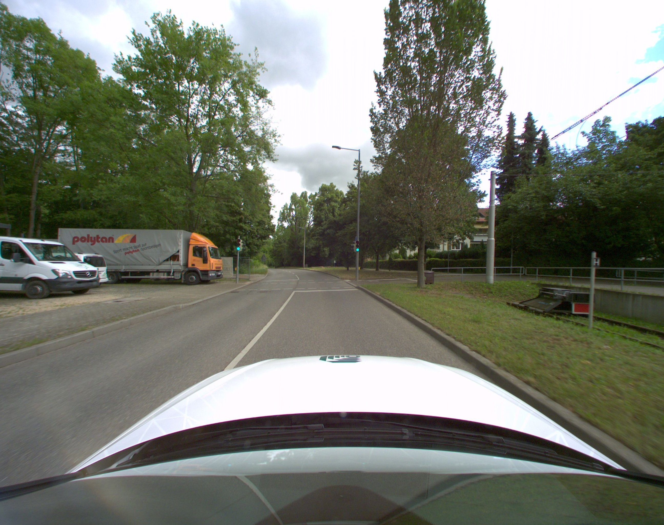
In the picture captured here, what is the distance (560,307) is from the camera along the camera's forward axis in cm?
1040

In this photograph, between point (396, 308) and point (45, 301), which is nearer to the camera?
point (396, 308)

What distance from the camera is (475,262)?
2493 centimetres

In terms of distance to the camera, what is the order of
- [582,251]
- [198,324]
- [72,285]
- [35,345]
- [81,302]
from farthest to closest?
[582,251] > [72,285] > [81,302] > [198,324] > [35,345]

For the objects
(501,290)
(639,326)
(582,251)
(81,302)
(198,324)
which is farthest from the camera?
(582,251)

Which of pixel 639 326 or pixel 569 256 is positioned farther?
pixel 569 256

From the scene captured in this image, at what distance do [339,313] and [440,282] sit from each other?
10232 millimetres

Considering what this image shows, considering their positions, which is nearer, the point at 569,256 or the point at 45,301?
the point at 45,301

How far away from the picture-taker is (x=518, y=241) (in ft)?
66.9

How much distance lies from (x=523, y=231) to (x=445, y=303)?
1716cm

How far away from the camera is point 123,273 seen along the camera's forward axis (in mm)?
16015

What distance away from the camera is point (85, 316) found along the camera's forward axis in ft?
21.2

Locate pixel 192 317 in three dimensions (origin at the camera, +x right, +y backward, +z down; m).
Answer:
(-4.16, -7.16, 1.61)

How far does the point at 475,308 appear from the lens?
6.77m

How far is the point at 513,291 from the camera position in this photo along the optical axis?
43.8ft

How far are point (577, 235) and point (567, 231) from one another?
128 centimetres

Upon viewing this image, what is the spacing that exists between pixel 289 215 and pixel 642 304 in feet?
214

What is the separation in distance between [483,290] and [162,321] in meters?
15.2

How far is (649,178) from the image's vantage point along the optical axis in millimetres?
15634

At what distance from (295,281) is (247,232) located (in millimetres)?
12677

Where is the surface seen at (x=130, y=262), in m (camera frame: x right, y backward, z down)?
(-12.91, -15.59, 0.08)

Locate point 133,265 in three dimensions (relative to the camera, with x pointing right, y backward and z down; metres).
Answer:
(-12.78, -15.61, 0.28)

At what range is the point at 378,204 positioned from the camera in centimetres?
1171
